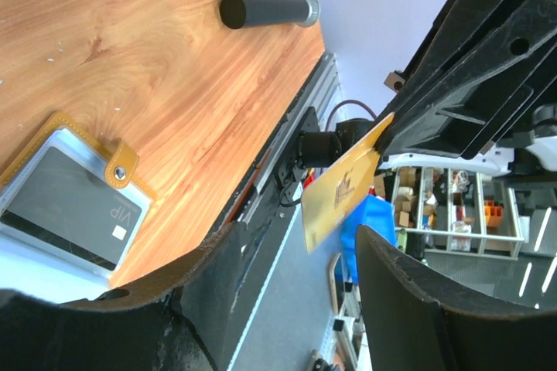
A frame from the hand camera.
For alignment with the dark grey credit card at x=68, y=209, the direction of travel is left.
